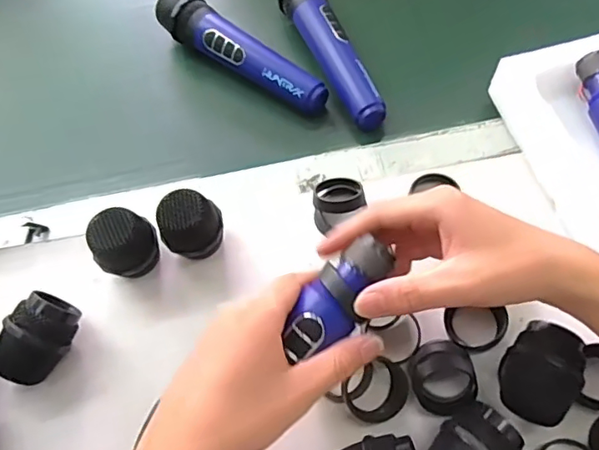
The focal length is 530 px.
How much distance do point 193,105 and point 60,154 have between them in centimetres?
13.7

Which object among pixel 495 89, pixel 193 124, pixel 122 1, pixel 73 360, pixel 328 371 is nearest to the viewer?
pixel 328 371

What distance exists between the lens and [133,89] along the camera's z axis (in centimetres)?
56.1

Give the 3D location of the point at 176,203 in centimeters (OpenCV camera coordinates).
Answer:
(-9.1, -1.6, 40.0)

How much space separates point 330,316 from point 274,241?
151mm

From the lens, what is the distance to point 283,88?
48.9 cm

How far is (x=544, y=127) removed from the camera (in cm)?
44.1

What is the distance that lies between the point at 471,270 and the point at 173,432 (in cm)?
17.7

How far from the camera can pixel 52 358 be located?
0.392 meters

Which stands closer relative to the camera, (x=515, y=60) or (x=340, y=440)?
(x=340, y=440)

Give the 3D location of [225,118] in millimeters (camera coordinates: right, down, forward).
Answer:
(-75, -108, 543)

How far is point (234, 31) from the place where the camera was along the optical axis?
20.44 inches

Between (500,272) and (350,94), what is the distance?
0.822ft

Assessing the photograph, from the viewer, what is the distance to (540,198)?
0.439 metres

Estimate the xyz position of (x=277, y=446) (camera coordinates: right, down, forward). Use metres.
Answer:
(-0.015, 0.152, 0.373)

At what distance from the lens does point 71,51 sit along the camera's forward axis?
1.912 feet

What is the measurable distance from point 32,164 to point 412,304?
1.311 ft

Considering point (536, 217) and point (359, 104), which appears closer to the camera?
point (536, 217)

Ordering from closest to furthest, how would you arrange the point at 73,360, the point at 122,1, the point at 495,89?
the point at 73,360, the point at 495,89, the point at 122,1

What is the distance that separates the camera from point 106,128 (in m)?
0.542

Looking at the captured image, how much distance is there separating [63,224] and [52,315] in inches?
4.61

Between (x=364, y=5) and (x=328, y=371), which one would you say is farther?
(x=364, y=5)

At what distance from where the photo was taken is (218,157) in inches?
20.96
